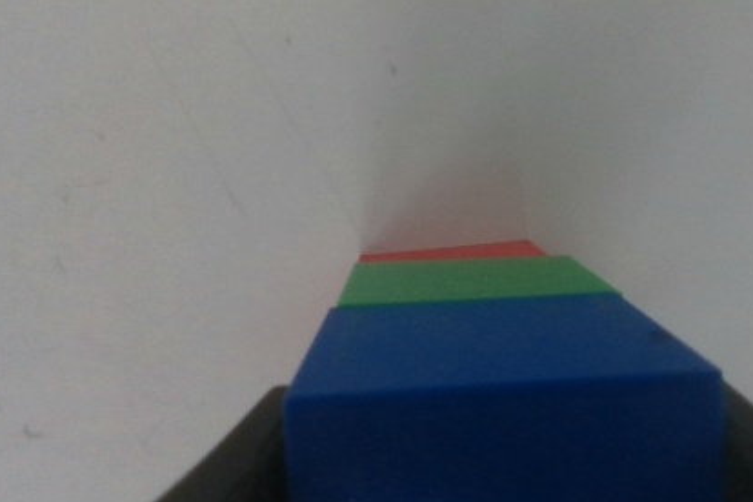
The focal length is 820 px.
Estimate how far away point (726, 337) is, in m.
0.25
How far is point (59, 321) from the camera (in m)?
0.23
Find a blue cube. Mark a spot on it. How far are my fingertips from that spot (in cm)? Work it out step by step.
Where the fingertips would meet: at (499, 453), depth ≈ 11.9 cm
Blue cube: at (506, 421), depth ≈ 10.7 cm
Ahead = object depth − fingertip depth = 10.7 − 11.9 = -1.2 cm
Right of the fingertips ≈ 0.0 cm
Down from the fingertips ≈ -0.7 cm
Straight-line distance = √(ahead² + right² + down²) = √((-1.2)² + 0.0² + (-0.7)²) = 1.4 cm
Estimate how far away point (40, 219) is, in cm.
22.5
